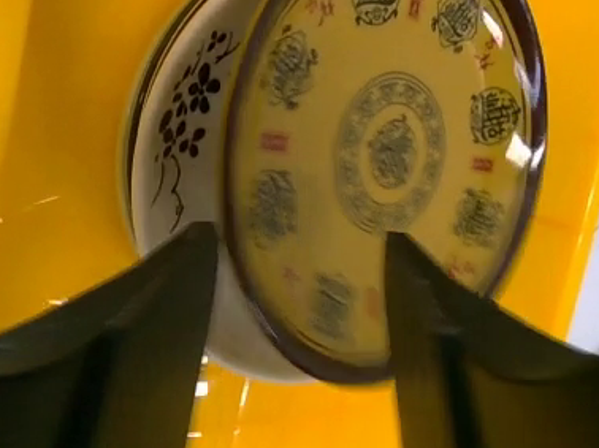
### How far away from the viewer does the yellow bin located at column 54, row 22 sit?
About 18.9 cm

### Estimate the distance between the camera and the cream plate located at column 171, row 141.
About 17.1 cm

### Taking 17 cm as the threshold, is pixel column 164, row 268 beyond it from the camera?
Nope

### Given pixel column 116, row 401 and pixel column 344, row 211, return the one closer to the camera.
Pixel column 116, row 401

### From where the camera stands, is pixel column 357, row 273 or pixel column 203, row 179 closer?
Pixel column 203, row 179

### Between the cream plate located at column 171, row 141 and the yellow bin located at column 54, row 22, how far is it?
About 5.9 cm

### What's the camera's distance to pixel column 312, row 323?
About 19.0 cm

